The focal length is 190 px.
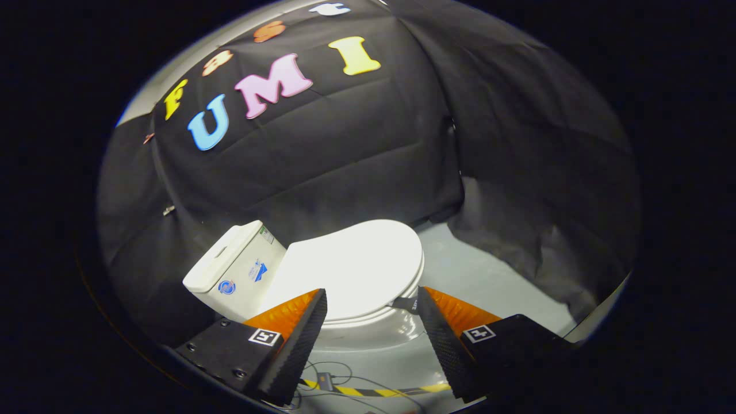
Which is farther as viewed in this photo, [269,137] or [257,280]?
[269,137]

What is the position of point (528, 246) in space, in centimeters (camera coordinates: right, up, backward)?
(79.3, -21.5, -67.6)

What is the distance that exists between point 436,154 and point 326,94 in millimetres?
680

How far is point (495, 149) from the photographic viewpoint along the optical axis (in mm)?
631

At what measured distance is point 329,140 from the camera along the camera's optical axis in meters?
0.83

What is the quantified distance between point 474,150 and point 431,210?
51.3cm

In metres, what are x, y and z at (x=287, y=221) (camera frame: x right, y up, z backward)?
(-0.525, -0.083, -1.044)

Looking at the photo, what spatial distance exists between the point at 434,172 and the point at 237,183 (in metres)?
1.15

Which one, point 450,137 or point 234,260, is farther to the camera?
point 450,137

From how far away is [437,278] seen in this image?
3.153 ft

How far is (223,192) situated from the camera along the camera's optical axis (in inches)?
34.14

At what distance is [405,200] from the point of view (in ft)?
3.52

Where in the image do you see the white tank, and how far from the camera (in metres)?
(233, 270), 0.381 metres

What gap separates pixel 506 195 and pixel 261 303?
3.604 feet

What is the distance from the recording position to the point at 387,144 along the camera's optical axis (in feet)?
2.87

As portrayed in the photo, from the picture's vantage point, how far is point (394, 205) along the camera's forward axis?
3.541 ft

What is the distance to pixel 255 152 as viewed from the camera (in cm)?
79.3

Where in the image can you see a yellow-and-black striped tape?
(374, 392)

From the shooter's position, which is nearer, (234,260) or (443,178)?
(234,260)
